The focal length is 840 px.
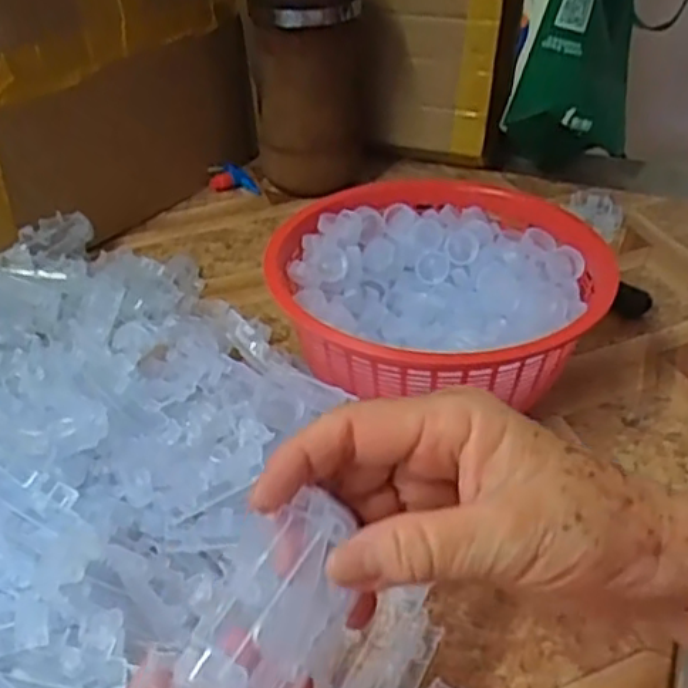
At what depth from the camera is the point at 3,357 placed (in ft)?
1.50

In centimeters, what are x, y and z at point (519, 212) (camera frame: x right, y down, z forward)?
(11.2, -8.4, 54.2)

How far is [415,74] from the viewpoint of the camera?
2.470 ft

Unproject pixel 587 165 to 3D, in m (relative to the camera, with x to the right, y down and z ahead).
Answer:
(0.220, -0.161, 0.769)

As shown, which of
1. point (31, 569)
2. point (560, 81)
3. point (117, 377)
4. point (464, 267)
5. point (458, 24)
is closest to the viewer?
point (31, 569)

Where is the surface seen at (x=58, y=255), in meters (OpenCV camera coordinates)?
(-0.206, -0.064, 0.596)

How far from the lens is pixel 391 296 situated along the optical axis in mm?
509

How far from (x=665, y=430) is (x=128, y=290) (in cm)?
33.5

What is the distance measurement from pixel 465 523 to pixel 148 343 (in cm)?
25.5

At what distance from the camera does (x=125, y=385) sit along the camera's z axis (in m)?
0.43

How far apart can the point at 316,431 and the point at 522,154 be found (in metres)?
0.56

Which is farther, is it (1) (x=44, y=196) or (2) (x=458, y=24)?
(2) (x=458, y=24)

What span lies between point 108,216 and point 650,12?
55.2cm

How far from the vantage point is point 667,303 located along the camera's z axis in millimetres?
572

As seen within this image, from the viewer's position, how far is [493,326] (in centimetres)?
45.9

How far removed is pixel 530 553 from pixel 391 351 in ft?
0.53

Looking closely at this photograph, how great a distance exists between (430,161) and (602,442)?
0.40 meters

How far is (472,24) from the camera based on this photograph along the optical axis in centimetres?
74.3

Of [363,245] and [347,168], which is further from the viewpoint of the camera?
[347,168]

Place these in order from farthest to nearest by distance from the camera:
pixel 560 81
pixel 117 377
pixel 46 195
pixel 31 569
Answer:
pixel 560 81
pixel 46 195
pixel 117 377
pixel 31 569

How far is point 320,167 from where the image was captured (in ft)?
2.34

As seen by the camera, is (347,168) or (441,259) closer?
(441,259)

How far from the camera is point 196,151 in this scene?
73.9cm
